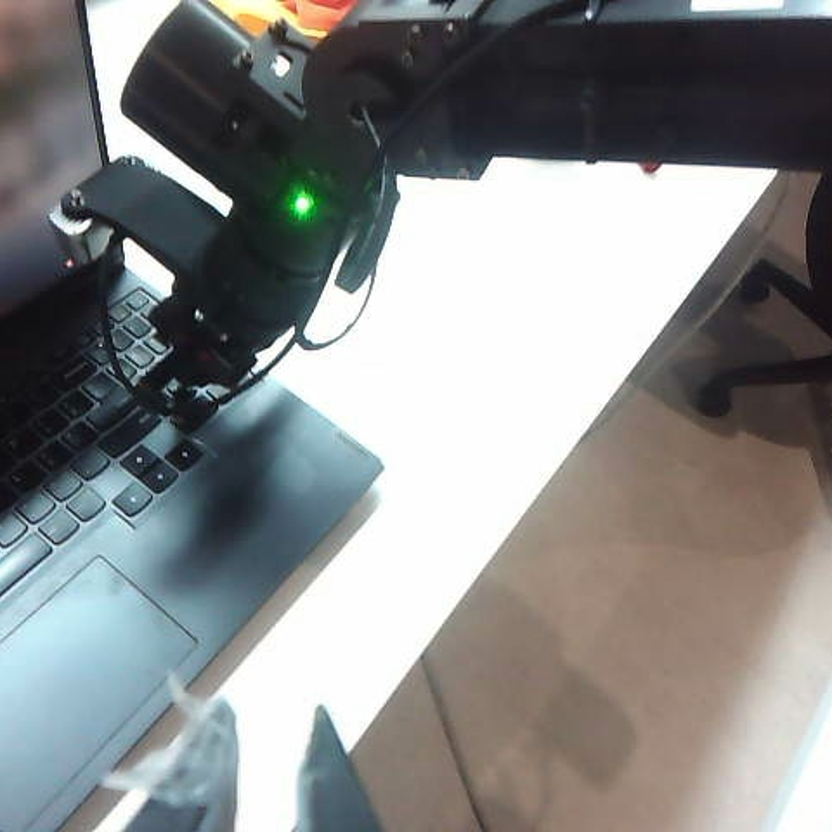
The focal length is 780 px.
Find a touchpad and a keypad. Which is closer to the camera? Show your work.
Touchpad: pixel (54, 694), depth ~ 39.4 cm
Keypad: pixel (149, 442), depth ~ 48.1 cm
Depths: 39.4 < 48.1
Closer to the camera: touchpad
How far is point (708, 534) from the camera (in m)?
1.46
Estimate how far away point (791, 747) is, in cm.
125.5
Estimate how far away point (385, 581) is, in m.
0.48
